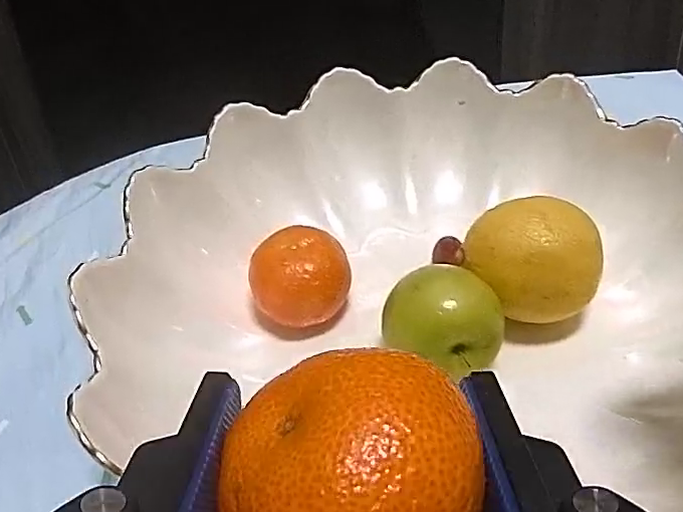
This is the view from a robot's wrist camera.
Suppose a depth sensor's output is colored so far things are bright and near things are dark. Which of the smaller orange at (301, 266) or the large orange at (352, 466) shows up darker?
the large orange
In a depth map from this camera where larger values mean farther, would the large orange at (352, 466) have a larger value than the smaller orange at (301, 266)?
no
